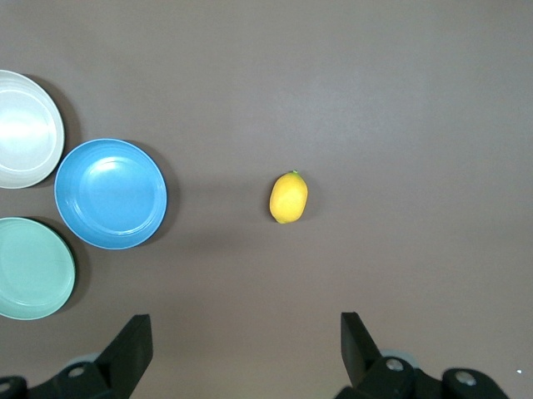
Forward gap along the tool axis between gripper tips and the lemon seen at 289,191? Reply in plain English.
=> The lemon seen at 289,191 lies ahead of the gripper tips, along the gripper axis, by 350 mm.
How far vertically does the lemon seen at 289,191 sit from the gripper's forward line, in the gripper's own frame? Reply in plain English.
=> To line the gripper up with the lemon seen at 289,191 in its own frame, it must move 34 mm up.
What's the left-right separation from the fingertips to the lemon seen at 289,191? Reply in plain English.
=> The lateral offset of the lemon seen at 289,191 from the gripper fingertips is 47 mm right.
